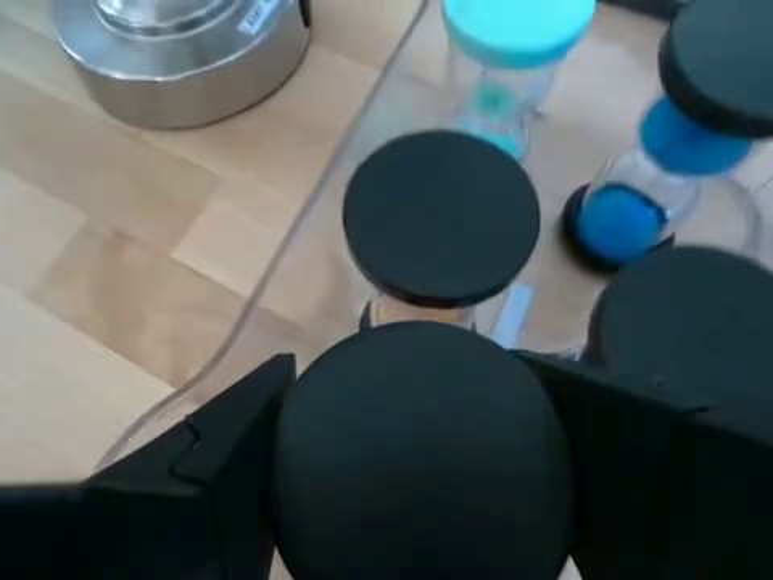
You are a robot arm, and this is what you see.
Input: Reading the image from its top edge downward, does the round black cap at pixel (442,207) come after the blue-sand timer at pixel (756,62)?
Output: Yes
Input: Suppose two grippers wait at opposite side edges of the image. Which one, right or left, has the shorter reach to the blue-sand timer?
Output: Right
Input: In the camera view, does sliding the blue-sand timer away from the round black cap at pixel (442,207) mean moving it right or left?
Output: Right
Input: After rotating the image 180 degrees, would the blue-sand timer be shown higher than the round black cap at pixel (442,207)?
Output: No
